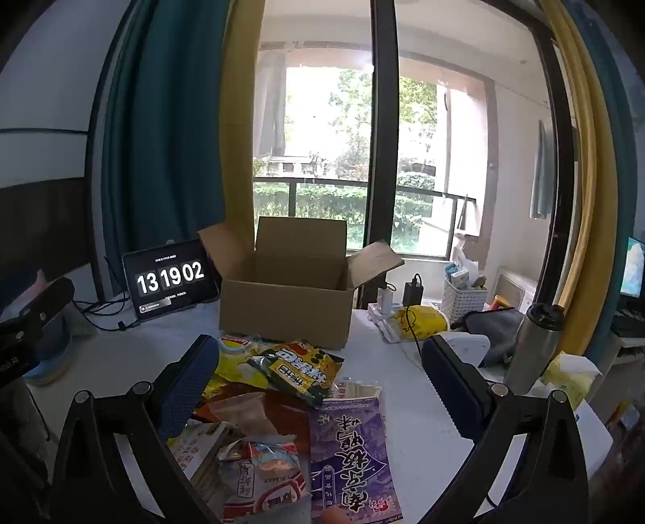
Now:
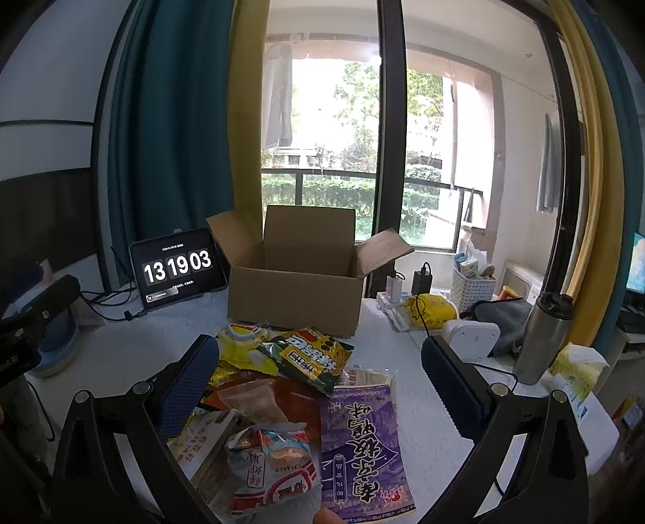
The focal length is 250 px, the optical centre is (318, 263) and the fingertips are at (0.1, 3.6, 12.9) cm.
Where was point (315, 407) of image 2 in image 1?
[304, 420]
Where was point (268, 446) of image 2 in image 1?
[257, 457]
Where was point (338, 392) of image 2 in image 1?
[327, 405]
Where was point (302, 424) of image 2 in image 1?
[292, 436]
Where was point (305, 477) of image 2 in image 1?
[294, 487]
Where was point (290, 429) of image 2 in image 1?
[279, 442]
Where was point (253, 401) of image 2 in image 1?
[243, 414]
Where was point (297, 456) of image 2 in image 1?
[285, 468]
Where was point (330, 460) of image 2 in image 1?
[319, 471]
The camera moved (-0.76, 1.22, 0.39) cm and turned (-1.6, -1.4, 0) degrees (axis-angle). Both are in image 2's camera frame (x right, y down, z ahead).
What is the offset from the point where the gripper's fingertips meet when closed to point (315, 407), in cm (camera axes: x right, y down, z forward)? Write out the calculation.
Same point in image 1: (304, 420)
Lens distortion: too large to triangulate
Estimated depth ≈ 29.1 cm
Right of the camera ≈ -0.4 cm
Down from the camera ≈ 19.1 cm
Offset = (right, down, depth) - fingertips = (-0.4, 19.1, 29.1) - (0.1, 3.6, 12.9) = (-0.5, 15.5, 16.2) cm
Would closing now pinch that exact spot? no
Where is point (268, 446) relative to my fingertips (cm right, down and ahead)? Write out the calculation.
Same point in image 1: (257, 457)
Lens distortion: too large to triangulate
Estimated depth ≈ 17.8 cm
Right of the camera ≈ -4.6 cm
Down from the camera ≈ 16.6 cm
Offset = (right, down, depth) - fingertips = (-4.6, 16.6, 17.8) - (0.1, 3.6, 12.9) = (-4.7, 13.0, 4.9) cm
Would closing now pinch that exact spot? no
